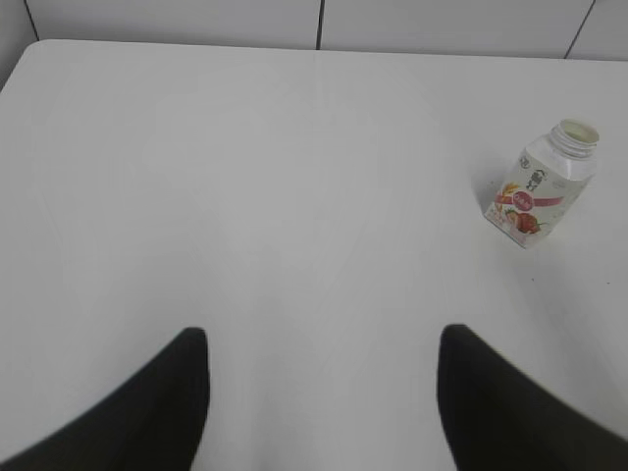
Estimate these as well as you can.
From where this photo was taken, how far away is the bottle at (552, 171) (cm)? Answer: 39.4
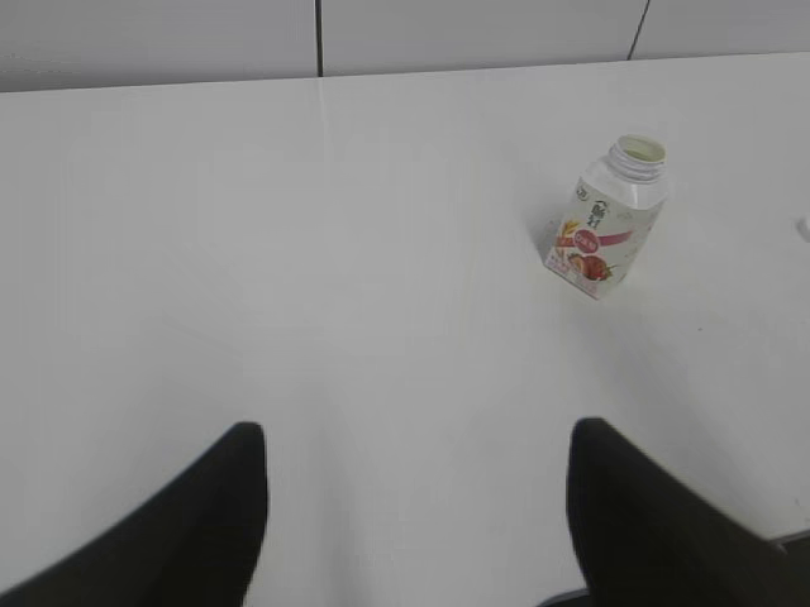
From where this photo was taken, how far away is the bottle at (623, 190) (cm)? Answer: 41.0
